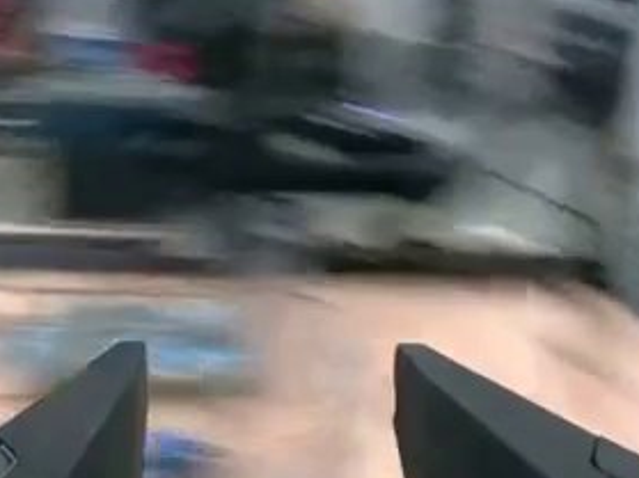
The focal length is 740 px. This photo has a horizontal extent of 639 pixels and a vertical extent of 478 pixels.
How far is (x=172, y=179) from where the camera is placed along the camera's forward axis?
802 mm

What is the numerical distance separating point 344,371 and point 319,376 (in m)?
0.018

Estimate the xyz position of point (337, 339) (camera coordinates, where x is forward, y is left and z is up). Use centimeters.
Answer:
(50.9, -1.0, -6.8)

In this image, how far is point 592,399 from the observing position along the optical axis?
463mm

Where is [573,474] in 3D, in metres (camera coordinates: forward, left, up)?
(0.071, -0.023, -0.021)

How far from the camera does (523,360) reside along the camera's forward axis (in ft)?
1.652

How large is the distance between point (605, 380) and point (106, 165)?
566mm

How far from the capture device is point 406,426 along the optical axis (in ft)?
0.336

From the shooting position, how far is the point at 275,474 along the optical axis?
0.364 metres

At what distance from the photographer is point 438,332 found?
1.739 feet

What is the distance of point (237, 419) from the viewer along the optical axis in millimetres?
404

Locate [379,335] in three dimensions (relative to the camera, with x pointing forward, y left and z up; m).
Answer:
(0.518, -0.038, -0.066)

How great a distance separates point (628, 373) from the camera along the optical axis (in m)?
0.495

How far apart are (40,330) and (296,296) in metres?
0.192

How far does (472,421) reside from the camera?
0.084 m
